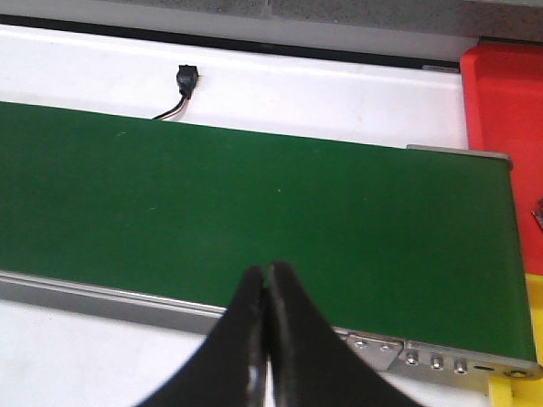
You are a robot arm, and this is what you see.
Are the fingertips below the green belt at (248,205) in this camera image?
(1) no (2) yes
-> (2)
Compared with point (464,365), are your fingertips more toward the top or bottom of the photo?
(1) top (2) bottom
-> (1)
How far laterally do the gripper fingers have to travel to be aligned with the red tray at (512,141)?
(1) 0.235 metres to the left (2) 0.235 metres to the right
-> (2)
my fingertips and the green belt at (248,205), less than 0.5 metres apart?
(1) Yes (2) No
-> (1)
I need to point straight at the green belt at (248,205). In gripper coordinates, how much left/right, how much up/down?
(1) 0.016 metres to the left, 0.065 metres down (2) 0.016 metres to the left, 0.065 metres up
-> (1)
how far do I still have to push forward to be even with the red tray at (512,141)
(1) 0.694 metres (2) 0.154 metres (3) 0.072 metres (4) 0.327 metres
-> (4)
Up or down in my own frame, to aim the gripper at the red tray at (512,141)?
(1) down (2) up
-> (1)
